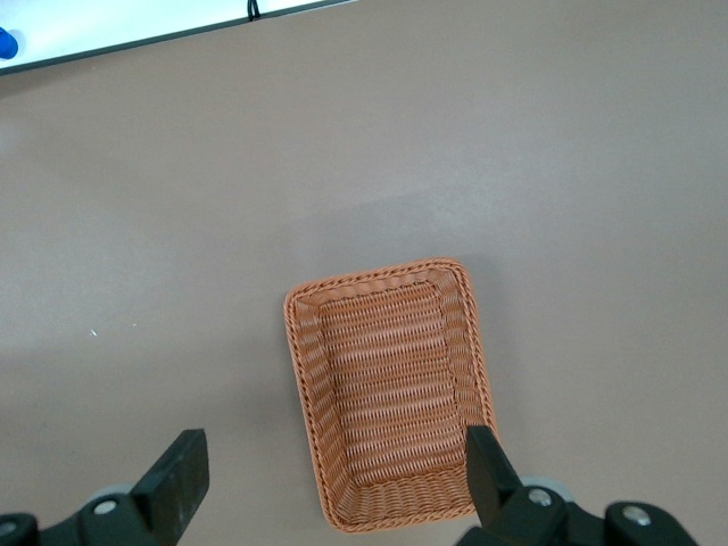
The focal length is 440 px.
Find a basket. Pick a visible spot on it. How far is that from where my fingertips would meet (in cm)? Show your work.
Where the fingertips would meet: at (337, 435), depth ≈ 16.4 cm
Basket: at (385, 340), depth ≈ 62.5 cm
Ahead = object depth − fingertip depth = 62.5 − 16.4 = 46.1 cm
Right of the fingertips ≈ 3.7 cm
Down from the fingertips ≈ 3.4 cm
Total distance = √(ahead² + right² + down²) = √(46.1² + 3.7² + 3.4²) = 46.4 cm
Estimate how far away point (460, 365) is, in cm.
60.3
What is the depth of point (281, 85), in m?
0.619
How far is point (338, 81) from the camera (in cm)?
61.5
